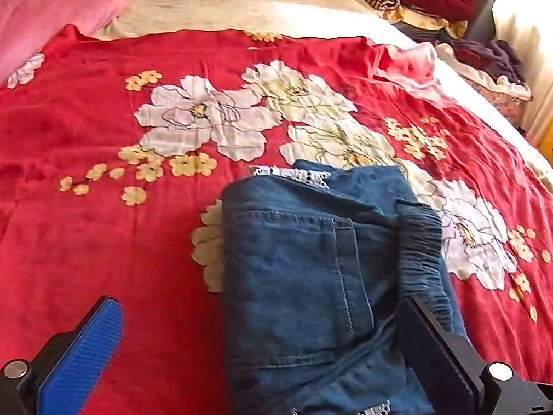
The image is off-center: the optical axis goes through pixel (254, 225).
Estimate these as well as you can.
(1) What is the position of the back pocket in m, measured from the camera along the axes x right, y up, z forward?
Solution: (0.023, -0.052, 0.193)
